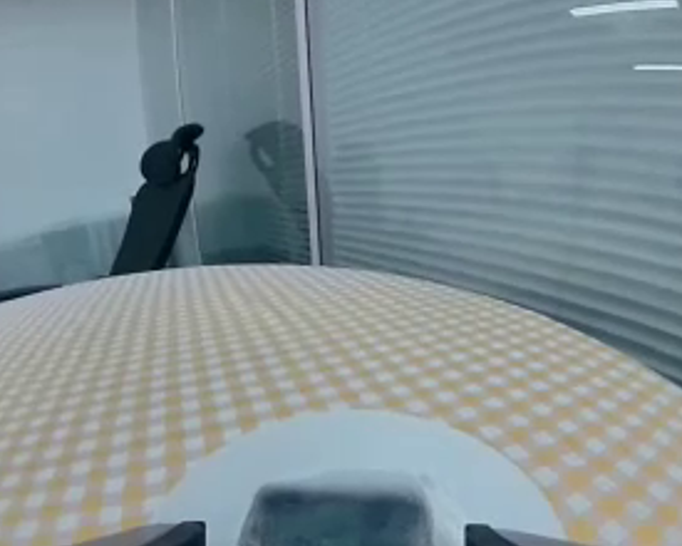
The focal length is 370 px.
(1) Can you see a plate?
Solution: yep
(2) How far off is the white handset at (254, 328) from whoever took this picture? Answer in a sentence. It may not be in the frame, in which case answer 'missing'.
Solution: missing
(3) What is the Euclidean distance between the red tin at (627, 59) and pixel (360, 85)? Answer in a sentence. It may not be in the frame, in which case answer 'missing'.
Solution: missing
